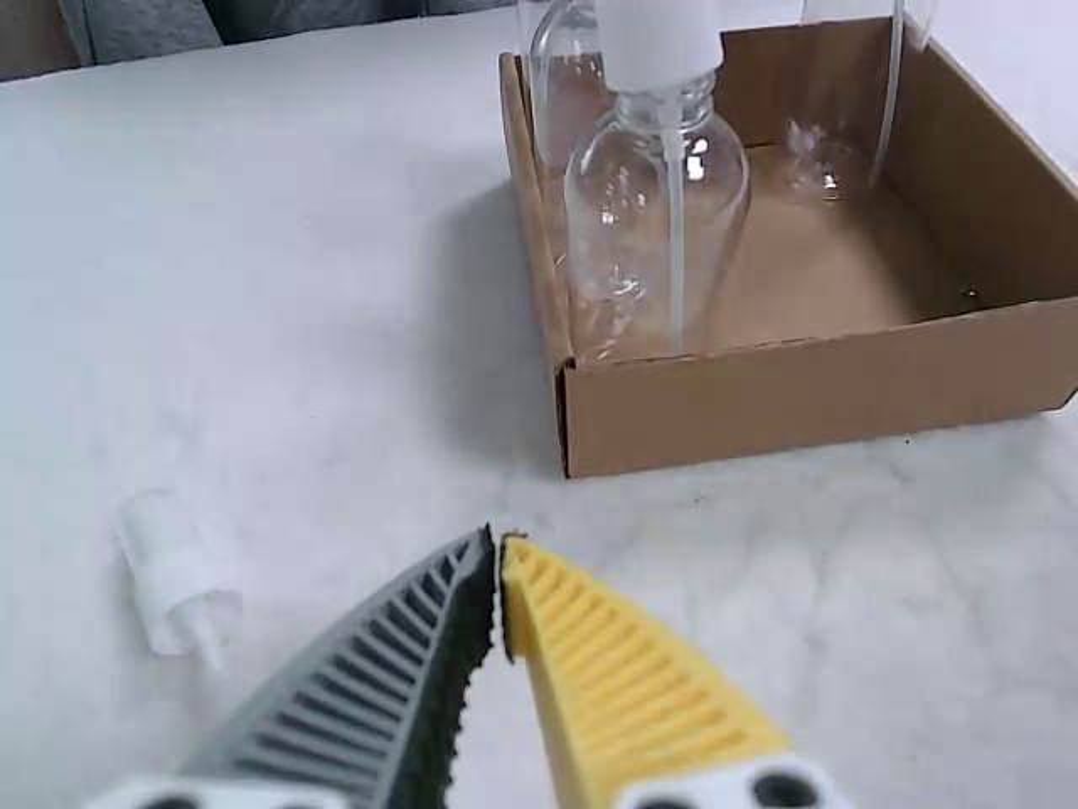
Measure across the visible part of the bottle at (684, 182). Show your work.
True size ~ 4.0 cm
Endpoints: (566, 182), (748, 182)
Apparent size = 748 - 566 = 182 px
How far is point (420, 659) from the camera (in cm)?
9.8
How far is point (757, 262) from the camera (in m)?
0.27
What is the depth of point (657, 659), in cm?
9.9
